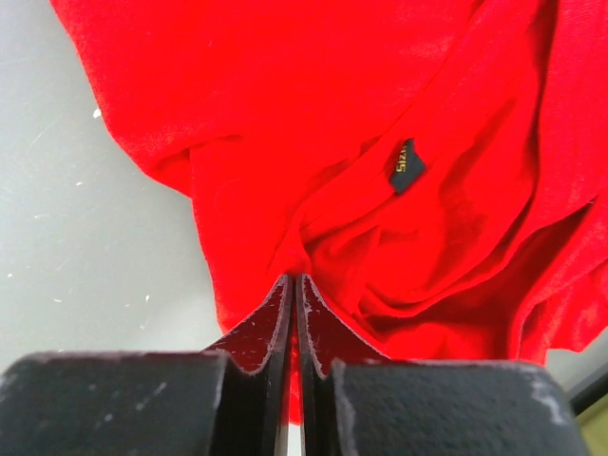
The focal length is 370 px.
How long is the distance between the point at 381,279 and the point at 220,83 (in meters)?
0.105

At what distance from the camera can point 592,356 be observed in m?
0.261

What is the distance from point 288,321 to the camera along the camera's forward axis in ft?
0.322

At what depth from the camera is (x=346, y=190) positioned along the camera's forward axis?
150 millimetres

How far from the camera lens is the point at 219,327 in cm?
16.6

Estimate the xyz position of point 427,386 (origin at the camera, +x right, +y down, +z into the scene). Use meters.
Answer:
(0.011, 0.014, 0.033)

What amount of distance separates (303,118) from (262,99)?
1.6 cm

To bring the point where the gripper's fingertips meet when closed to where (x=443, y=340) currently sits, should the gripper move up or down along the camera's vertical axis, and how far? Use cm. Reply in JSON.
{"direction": "down", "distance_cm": 3.3}

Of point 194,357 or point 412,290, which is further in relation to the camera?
point 412,290

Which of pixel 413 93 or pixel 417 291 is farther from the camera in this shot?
pixel 417 291

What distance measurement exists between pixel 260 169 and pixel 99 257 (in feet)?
0.243

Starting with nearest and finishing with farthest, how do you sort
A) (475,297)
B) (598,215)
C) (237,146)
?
(237,146), (598,215), (475,297)

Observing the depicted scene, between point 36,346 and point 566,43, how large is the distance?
243 mm

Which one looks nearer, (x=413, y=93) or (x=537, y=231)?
(x=413, y=93)

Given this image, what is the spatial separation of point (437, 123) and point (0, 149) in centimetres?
15.7

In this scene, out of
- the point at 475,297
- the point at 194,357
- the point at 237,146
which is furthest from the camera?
the point at 475,297

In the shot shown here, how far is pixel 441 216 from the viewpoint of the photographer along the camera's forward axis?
0.163m

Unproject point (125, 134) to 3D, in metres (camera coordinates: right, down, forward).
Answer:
(-0.058, -0.031, 0.120)

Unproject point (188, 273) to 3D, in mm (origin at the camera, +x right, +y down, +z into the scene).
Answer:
(-50, 18, 160)

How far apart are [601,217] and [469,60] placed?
0.088 metres

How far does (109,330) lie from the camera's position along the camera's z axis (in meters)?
0.162

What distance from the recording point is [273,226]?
15.0 cm

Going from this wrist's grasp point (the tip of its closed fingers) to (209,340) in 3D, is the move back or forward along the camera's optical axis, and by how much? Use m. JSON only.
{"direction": "forward", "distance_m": 0.028}

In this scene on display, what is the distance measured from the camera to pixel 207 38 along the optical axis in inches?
4.72

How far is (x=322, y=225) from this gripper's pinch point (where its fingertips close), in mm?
26

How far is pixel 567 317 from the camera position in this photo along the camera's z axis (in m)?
0.212

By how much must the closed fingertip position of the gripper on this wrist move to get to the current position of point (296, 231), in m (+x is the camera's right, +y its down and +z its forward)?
(0.001, -0.020, 0.002)
